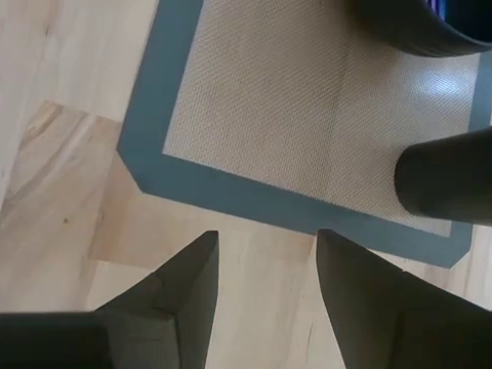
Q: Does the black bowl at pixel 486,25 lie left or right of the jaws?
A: right
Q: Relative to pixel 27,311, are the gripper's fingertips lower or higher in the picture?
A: The gripper's fingertips are higher in the picture.
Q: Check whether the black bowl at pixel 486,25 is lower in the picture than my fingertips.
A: No.
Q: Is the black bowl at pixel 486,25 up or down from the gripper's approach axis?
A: Move up.
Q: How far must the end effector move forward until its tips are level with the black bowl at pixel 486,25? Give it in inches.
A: Around 6.3 inches forward.
